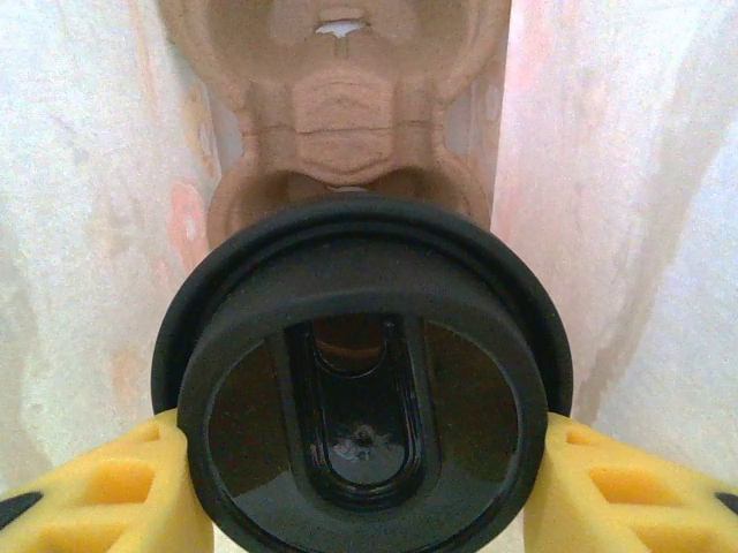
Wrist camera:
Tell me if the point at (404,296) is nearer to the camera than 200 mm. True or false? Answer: true
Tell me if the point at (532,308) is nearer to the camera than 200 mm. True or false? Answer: true
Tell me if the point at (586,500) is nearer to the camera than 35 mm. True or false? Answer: false
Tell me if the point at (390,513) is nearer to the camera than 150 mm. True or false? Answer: true
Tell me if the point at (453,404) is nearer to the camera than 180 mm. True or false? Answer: true
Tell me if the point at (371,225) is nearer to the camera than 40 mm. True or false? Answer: false
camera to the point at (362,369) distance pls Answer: 86 mm
